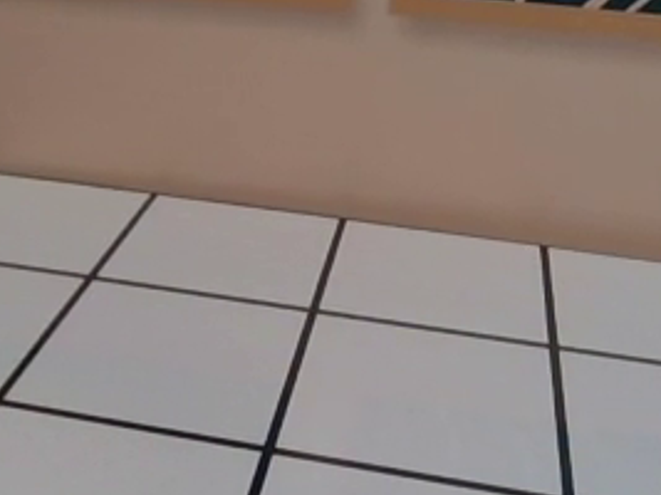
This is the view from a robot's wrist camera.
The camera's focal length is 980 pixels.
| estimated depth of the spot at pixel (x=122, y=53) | 0.493m |
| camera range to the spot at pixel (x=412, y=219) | 0.515m |
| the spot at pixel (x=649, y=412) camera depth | 0.373m |
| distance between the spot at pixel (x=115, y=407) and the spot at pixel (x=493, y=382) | 0.145m |
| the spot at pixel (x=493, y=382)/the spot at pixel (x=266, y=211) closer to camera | the spot at pixel (x=493, y=382) |
